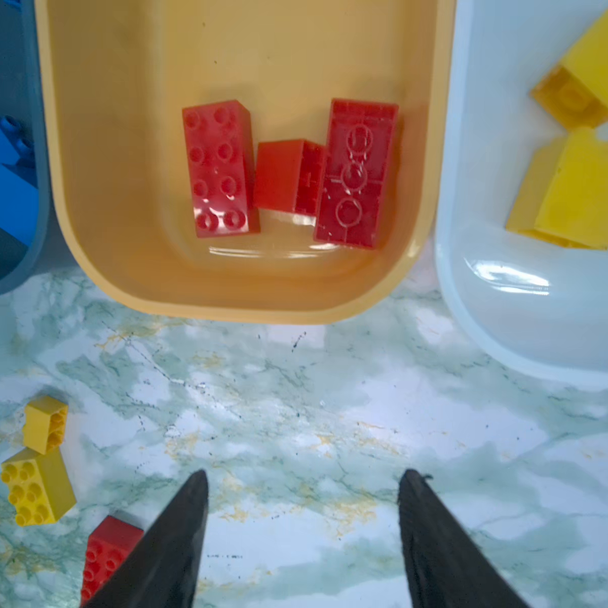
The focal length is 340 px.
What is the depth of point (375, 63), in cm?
17.8
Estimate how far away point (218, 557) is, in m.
0.243
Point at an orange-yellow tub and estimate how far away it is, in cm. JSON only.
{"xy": [138, 60], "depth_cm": 18.9}
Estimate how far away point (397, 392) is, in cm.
20.4
